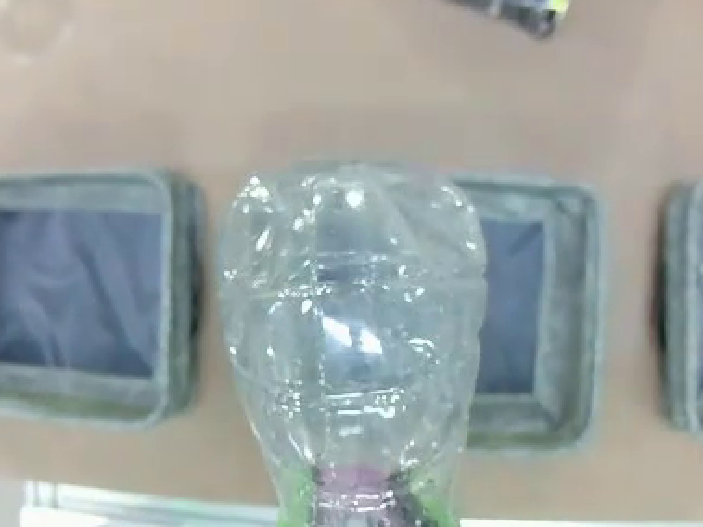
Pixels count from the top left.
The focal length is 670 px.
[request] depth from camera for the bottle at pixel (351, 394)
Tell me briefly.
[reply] 11.7 centimetres from the camera.
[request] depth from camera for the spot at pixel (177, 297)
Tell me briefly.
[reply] Depth: 56.5 centimetres.
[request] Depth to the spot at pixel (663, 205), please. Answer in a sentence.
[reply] It's about 57.4 centimetres away.
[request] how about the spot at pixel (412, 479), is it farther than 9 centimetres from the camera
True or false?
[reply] True.
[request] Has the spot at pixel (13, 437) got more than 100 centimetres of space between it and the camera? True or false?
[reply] False.
